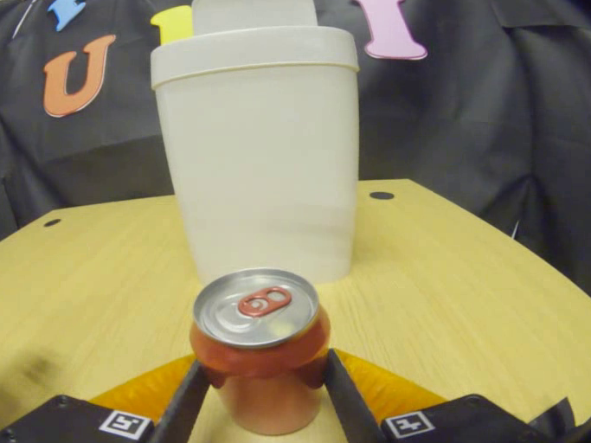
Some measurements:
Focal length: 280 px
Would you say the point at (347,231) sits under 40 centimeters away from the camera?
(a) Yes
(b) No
(a)
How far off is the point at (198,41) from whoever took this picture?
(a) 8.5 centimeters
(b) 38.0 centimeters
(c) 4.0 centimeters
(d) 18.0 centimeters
(d)
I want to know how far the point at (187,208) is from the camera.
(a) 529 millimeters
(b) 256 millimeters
(b)
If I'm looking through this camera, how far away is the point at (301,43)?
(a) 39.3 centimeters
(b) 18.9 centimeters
(b)
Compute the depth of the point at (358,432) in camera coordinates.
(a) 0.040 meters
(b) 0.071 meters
(b)
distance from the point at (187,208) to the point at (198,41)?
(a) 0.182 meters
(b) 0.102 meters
(a)
